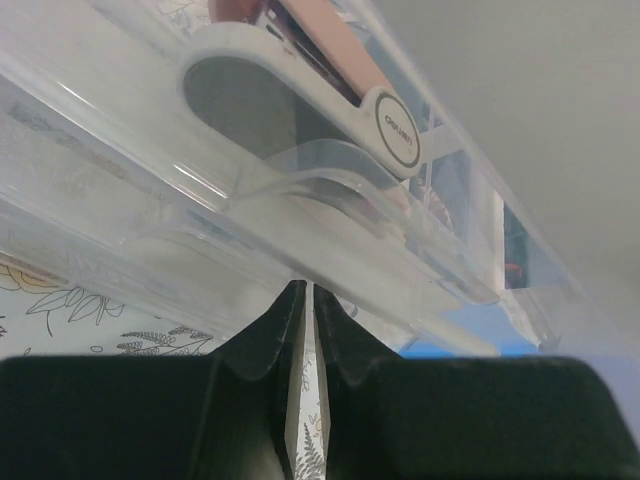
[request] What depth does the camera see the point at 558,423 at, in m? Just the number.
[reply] 0.031
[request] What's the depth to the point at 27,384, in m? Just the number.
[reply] 0.033
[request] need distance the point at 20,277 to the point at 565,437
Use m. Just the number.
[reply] 0.211
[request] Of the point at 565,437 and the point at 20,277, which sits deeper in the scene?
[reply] point at 20,277
